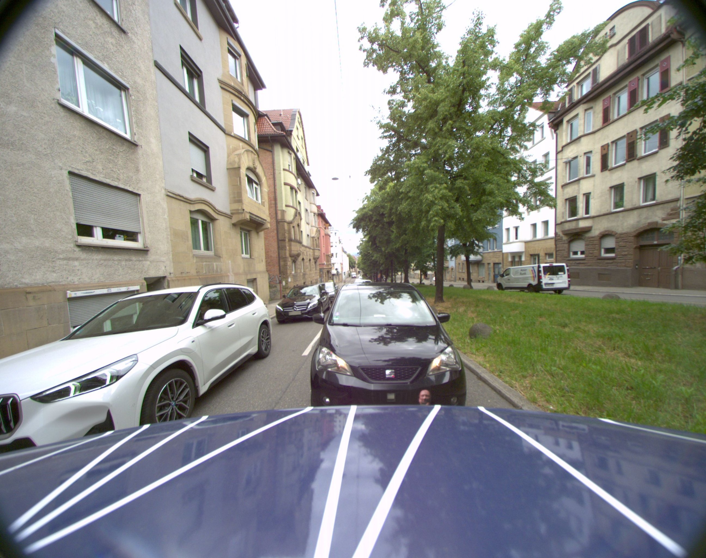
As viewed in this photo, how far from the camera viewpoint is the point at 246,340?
446 centimetres

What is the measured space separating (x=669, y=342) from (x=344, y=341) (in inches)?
218

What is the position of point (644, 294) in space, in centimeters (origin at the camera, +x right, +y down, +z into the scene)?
(1630, 74, 1394)

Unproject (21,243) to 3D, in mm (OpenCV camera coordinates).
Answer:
(-6583, -764, 4908)

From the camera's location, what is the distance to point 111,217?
268 inches

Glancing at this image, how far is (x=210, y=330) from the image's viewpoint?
3288 mm

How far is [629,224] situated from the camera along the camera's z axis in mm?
16780

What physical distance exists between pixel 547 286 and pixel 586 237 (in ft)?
32.3

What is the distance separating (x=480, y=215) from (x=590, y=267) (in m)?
19.2

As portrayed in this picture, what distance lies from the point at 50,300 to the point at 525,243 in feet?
111

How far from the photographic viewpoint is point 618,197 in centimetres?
1795

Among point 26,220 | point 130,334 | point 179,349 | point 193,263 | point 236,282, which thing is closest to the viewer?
point 179,349

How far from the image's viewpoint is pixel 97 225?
642 cm

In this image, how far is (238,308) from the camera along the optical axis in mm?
4740

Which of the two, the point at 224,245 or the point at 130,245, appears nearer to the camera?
the point at 130,245

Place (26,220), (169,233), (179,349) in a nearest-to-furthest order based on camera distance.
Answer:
(179,349), (26,220), (169,233)

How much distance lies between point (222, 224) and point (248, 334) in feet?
31.4

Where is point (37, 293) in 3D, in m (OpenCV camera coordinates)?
(-6.52, 0.24, 5.11)

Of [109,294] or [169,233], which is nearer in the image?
[109,294]

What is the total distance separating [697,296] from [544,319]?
13.0 m

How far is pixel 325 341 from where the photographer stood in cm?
296

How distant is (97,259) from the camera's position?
248 inches
